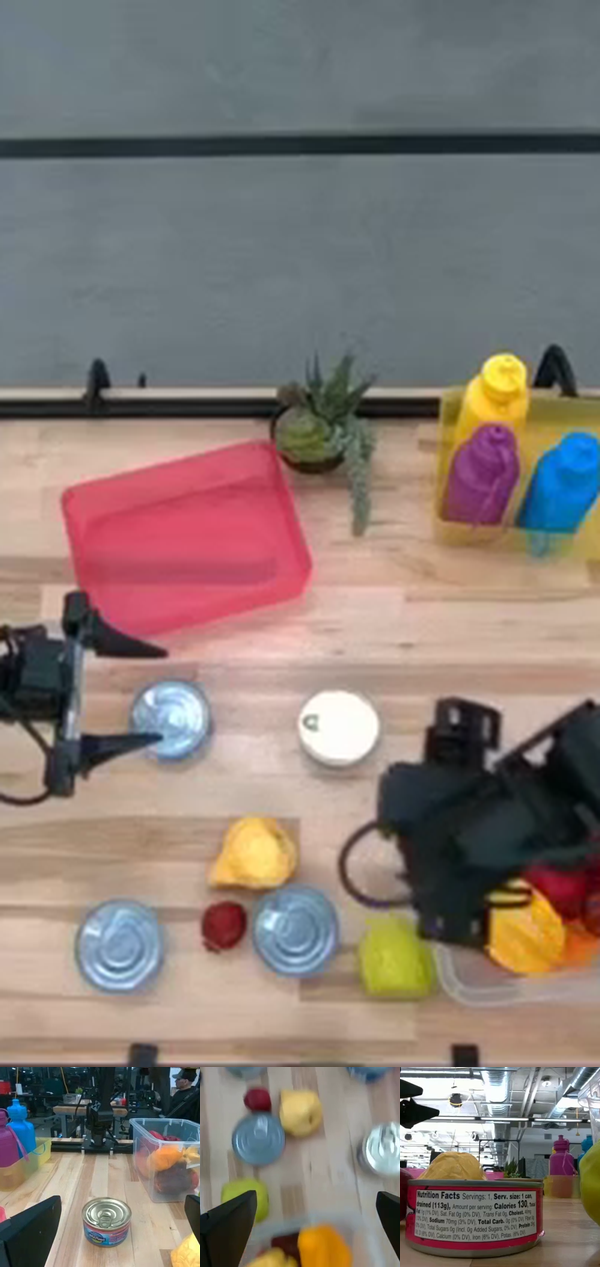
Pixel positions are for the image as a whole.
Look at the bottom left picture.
the tin at pixel (107, 1221) - width (cm) = 7.7
